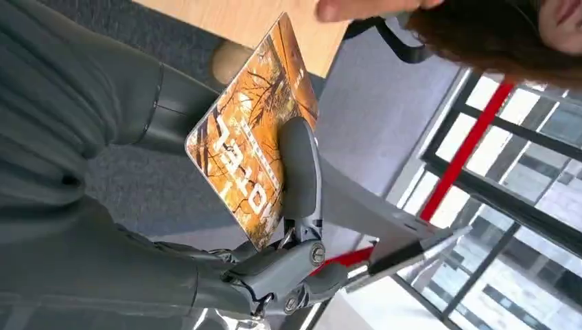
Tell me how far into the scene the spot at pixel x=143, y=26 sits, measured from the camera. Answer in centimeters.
114.5 centimeters

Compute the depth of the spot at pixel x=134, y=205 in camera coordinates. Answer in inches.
56.8 inches

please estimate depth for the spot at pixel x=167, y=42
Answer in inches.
48.5 inches

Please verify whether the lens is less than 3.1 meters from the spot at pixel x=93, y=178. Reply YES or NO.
YES

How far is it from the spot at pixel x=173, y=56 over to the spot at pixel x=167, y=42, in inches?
2.5 inches

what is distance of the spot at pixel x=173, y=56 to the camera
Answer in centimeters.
127.5 centimeters

